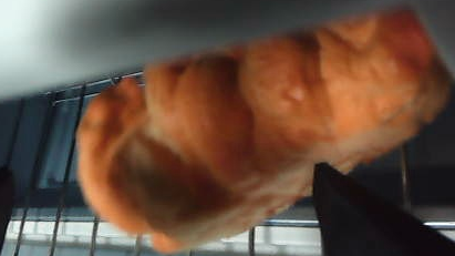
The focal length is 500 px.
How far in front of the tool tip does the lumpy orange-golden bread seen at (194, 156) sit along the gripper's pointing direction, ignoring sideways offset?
0.7 centimetres.
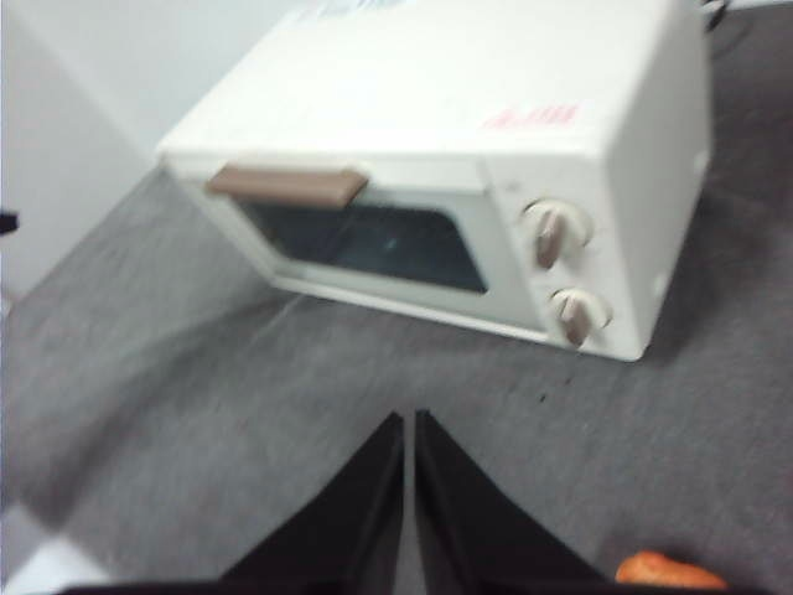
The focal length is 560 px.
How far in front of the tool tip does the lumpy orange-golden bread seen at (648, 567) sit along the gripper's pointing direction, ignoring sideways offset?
11.5 centimetres.
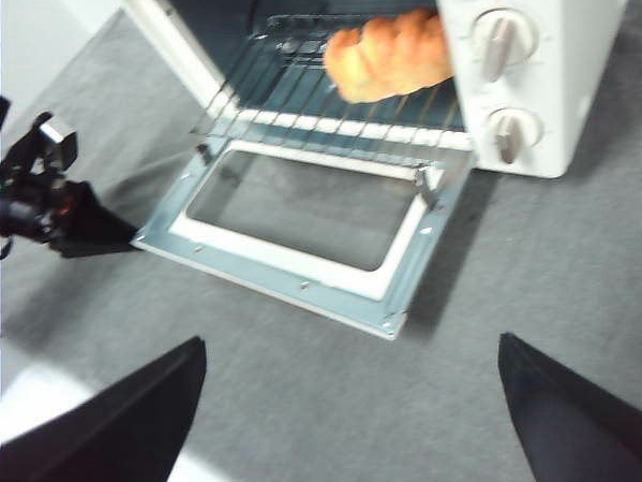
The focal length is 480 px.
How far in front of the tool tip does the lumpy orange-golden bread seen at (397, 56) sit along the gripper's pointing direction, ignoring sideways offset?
27.4 centimetres.
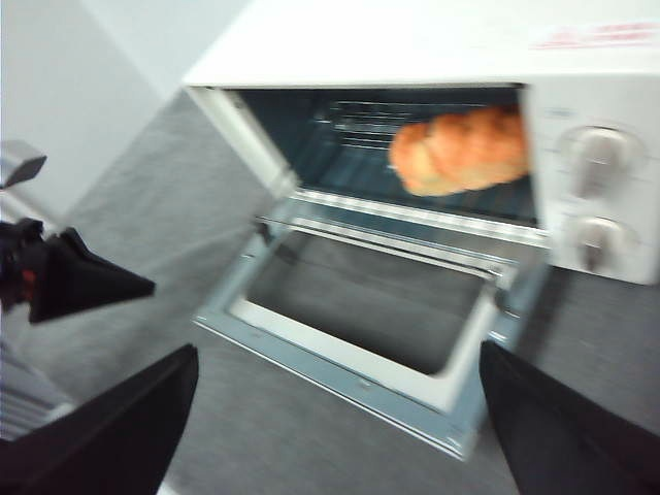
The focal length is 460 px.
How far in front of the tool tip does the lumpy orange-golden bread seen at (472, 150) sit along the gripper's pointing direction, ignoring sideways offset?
22.4 centimetres.
